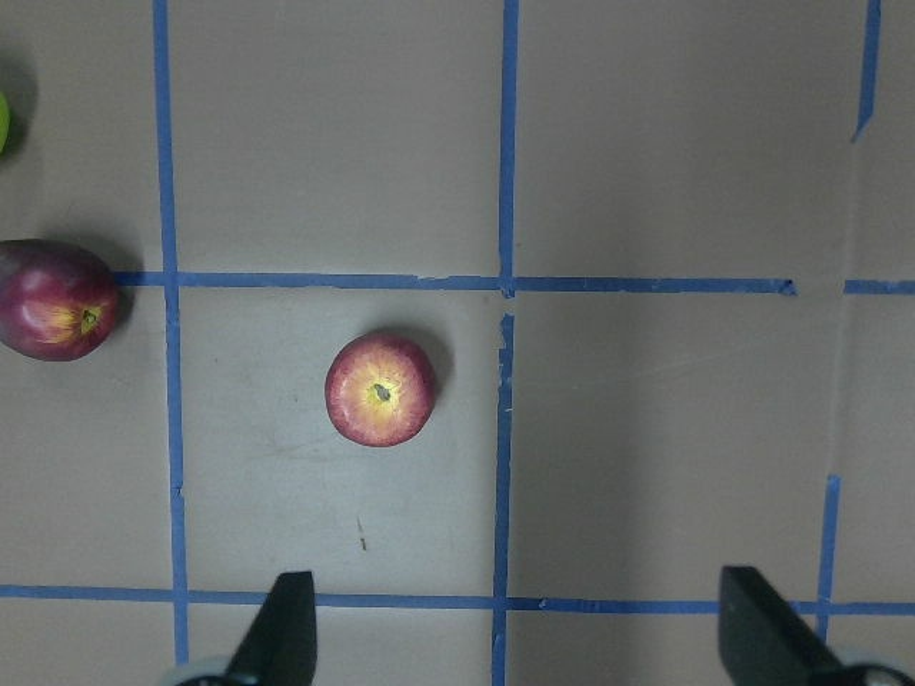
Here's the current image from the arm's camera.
Before approaching the red apple at (x=379, y=386), how far must I move horizontally and vertically to be lined up?
a) 6.5 centimeters to the right / 0.3 centimeters up b) 6.5 centimeters to the left / 0.3 centimeters up
b) 6.5 centimeters to the left / 0.3 centimeters up
How far away does the red apple at (x=379, y=386) sit from the point where this was shot?
a) 42.2 centimeters b) 87.8 centimeters c) 9.7 centimeters d) 20.3 centimeters
a) 42.2 centimeters
